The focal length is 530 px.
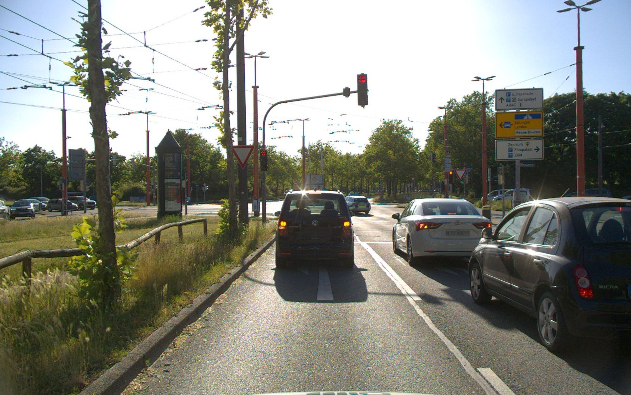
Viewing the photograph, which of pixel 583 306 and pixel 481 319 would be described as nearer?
pixel 583 306

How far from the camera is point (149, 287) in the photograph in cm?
741

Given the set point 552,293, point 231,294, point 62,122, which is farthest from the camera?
point 62,122

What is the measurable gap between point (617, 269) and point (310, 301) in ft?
13.5

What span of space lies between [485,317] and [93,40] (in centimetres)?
588

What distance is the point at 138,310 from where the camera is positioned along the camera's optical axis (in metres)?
6.31

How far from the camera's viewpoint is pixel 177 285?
775 cm

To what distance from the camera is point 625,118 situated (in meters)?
63.6

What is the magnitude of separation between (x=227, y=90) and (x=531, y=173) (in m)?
64.7

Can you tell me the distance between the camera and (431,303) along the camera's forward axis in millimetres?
7590

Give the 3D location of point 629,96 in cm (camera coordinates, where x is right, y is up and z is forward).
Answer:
(4162, 1248, 7159)

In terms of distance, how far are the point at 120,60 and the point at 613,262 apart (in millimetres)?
5983

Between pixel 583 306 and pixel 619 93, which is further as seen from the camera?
pixel 619 93

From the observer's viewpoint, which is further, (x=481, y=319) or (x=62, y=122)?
(x=62, y=122)

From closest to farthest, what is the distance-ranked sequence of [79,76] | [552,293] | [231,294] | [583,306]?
[583,306] → [552,293] → [79,76] → [231,294]

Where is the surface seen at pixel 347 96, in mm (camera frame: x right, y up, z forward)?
(1003, 3517, 20139)

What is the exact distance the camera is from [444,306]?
24.3 feet

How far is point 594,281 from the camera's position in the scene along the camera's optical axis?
5.09 metres

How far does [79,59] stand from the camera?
6.55 metres

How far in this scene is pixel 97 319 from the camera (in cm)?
580

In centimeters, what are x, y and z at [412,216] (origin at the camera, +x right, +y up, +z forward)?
(215, -50, 1236)

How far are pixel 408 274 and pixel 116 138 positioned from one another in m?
6.16

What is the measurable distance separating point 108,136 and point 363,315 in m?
3.85
